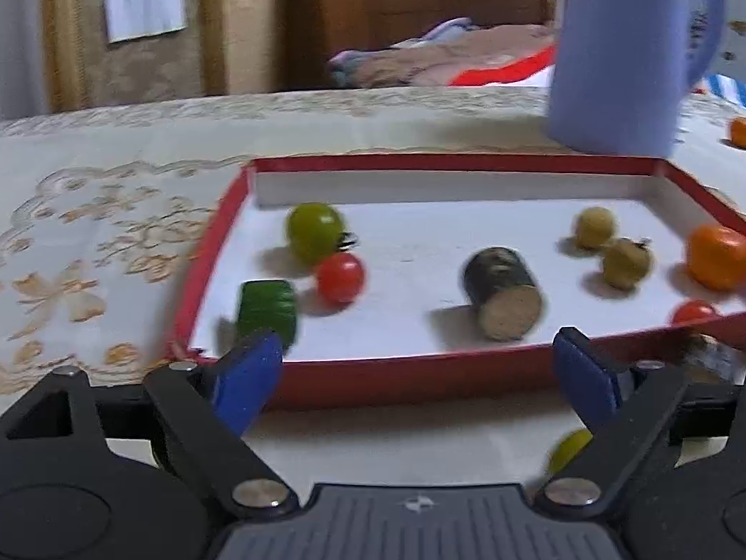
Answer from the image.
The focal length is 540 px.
Operator: For reaching the red cherry tomato at 342,276, does the shallow red cardboard tray at 495,369 go up or down in the picture?
Robot: up
Operator: Camera stays still; the shallow red cardboard tray at 495,369 moves. Right or left to be horizontally centred?
Robot: left
Operator: If the shallow red cardboard tray at 495,369 were slid to the cream patterned cloth at 13,250, which way would it move in the image, down or up?
Robot: up
Operator: I'm curious, is the red cherry tomato at 342,276 wider than 50 millimeters? Write 1 for yes and 0 for no.
Robot: 0
Operator: Toward the cream patterned cloth at 13,250: must the shallow red cardboard tray at 495,369 shift left or right in the frame?
Robot: left
Operator: The red cherry tomato at 342,276 stays where it is. Does the shallow red cardboard tray at 495,369 need to be moved left or right to reach it?
Robot: left
Operator: Taking the shallow red cardboard tray at 495,369 as the fixed target, in which direction, right or left, must the green tomato at 314,227 travel within the frame?
Robot: right
